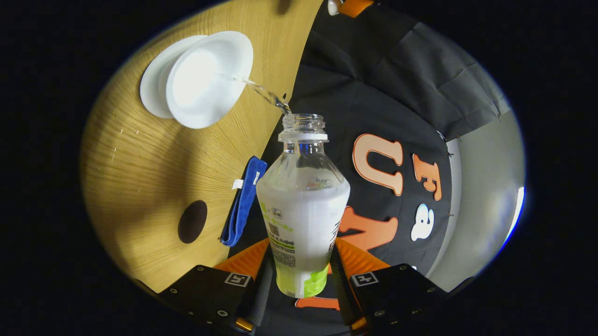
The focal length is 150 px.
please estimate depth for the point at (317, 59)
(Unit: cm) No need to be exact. roughly 57 centimetres
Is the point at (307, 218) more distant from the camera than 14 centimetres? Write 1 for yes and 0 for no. 0
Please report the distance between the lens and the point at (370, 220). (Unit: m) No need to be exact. roughly 0.51 metres
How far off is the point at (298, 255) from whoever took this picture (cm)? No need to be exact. roughly 8 centimetres
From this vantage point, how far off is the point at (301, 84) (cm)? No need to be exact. roughly 60 centimetres
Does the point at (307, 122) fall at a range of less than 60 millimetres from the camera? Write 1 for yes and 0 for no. 0
